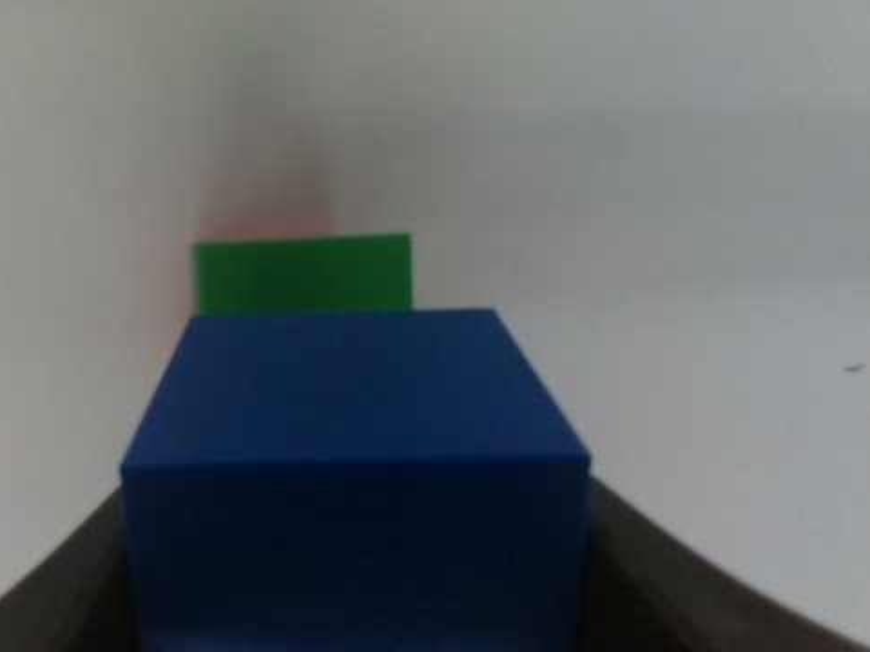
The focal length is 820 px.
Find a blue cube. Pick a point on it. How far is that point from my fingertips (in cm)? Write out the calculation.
Where the fingertips would meet: pixel (350, 527), depth ≈ 11.9 cm
Blue cube: pixel (357, 460), depth ≈ 9.5 cm
Ahead = object depth - fingertip depth = 9.5 - 11.9 = -2.4 cm
Right of the fingertips ≈ 0.0 cm
Down from the fingertips ≈ -1.3 cm
Total distance = √(ahead² + right² + down²) = √((-2.4)² + 0.0² + (-1.3)²) = 2.7 cm
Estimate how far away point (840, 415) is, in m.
0.306
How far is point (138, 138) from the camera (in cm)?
26.8
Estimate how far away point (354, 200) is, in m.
0.284
